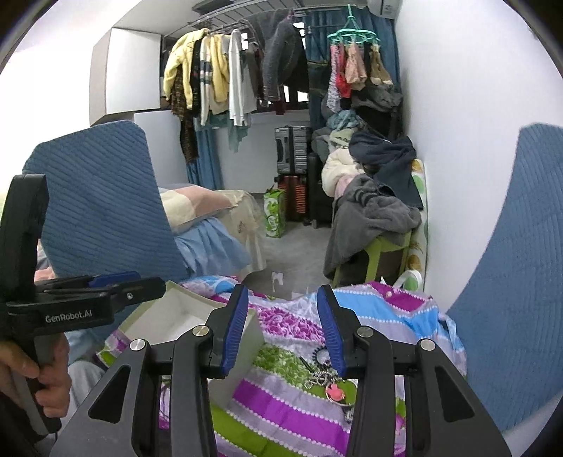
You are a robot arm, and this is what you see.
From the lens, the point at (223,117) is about 1707 mm away.
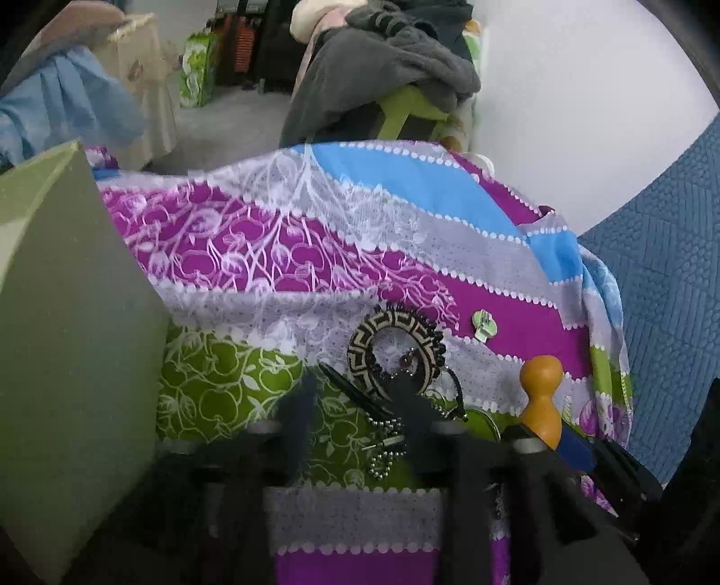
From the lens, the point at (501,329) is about 208 mm away.
